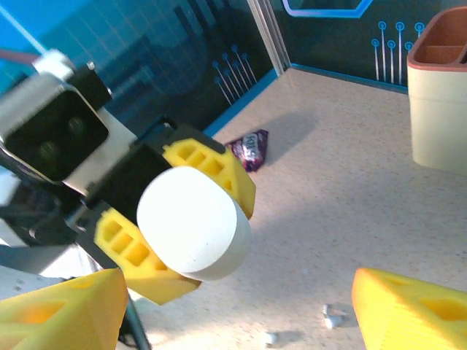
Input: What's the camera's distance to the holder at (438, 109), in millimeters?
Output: 377
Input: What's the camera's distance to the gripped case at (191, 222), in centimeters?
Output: 12.3
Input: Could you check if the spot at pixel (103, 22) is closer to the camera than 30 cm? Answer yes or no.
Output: no
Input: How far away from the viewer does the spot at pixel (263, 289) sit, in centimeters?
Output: 47.6
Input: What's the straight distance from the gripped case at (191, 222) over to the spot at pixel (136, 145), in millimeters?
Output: 87
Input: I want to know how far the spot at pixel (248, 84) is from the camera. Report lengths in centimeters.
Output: 87.9
